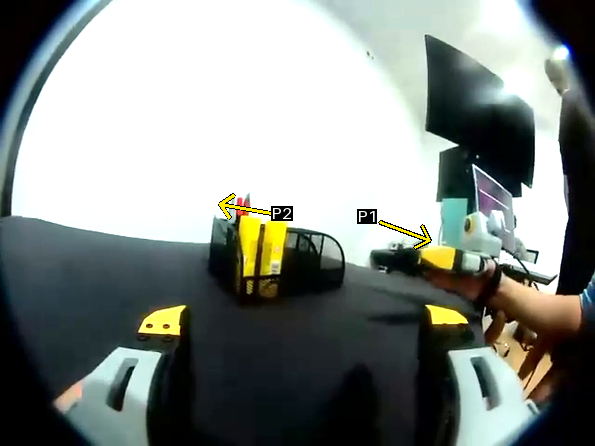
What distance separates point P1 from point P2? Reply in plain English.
Point P1 and point P2 sit about 224.9 cm from each other.

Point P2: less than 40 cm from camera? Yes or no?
no

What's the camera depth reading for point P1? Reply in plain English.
Seen from the camera, point P1 lies at a depth of 195.0 cm.

